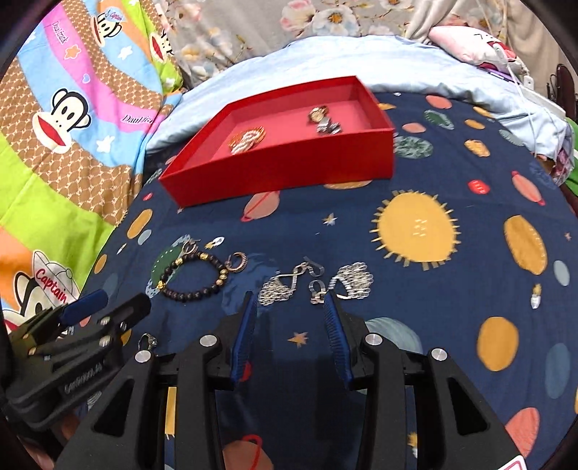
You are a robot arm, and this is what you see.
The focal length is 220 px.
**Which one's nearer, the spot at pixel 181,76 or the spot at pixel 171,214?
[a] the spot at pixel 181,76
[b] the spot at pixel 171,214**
[b] the spot at pixel 171,214

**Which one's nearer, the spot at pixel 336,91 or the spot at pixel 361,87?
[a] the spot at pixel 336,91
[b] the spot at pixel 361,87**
[b] the spot at pixel 361,87

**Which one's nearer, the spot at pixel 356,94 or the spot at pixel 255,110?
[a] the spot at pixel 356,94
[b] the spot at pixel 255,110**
[a] the spot at pixel 356,94

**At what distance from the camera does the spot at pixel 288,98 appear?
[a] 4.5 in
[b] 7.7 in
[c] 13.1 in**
[c] 13.1 in

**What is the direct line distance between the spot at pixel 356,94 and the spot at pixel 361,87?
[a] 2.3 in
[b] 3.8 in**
[a] 2.3 in

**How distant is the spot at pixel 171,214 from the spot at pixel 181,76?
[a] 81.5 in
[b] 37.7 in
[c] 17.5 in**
[b] 37.7 in

